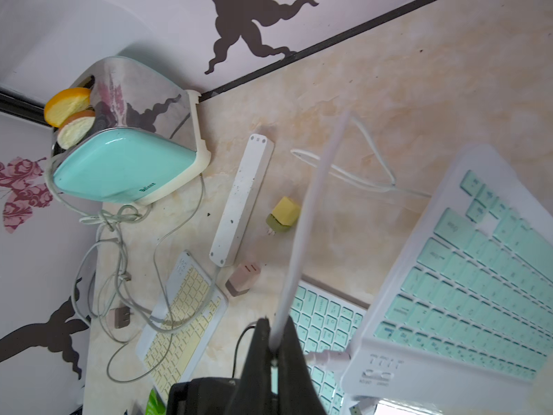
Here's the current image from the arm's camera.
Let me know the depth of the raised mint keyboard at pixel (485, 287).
17.5cm
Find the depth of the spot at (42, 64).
45.9cm
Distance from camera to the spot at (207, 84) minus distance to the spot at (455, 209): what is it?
37.9cm
